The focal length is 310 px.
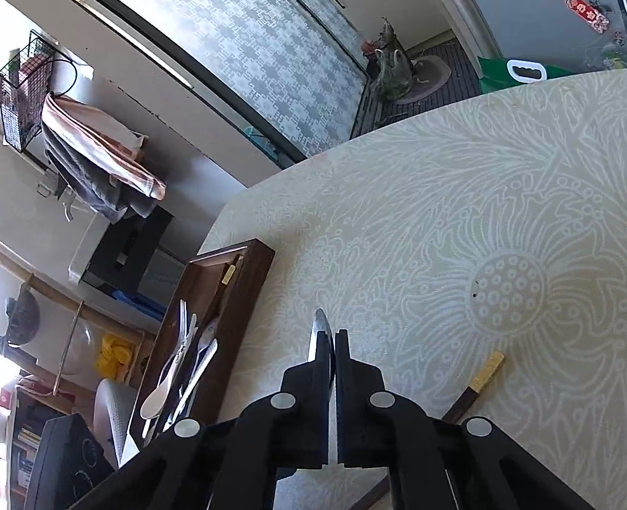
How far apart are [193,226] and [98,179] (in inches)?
18.38

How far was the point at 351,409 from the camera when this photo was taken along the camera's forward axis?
7.9cm

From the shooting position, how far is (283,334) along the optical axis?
9.82 inches

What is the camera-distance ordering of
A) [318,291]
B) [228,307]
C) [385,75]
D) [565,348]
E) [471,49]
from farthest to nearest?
[385,75], [471,49], [228,307], [318,291], [565,348]

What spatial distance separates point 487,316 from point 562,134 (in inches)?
5.59

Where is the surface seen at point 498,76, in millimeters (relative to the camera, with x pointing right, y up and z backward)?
(411, 408, -527)

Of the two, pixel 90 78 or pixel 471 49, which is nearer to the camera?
pixel 90 78

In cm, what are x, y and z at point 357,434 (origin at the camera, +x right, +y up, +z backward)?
(1.1, -4.6, -7.0)

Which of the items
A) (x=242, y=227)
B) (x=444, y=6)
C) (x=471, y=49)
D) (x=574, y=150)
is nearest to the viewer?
(x=574, y=150)

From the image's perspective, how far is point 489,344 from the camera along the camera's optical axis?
13.4 cm

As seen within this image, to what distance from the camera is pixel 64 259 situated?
3.214 feet

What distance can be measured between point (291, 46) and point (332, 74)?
0.260m

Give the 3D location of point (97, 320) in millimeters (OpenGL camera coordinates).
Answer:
(-908, -268, -1054)

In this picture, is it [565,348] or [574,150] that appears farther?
[574,150]

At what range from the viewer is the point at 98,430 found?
0.850 metres

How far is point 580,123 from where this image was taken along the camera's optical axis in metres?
0.142

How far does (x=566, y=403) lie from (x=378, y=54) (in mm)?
1685

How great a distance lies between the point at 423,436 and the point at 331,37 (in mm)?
1767

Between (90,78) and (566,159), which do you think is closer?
(566,159)

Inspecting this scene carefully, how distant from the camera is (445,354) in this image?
0.149 metres

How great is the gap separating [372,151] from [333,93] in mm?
1147

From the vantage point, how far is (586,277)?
11.0cm

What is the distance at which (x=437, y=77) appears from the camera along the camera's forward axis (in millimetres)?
1322
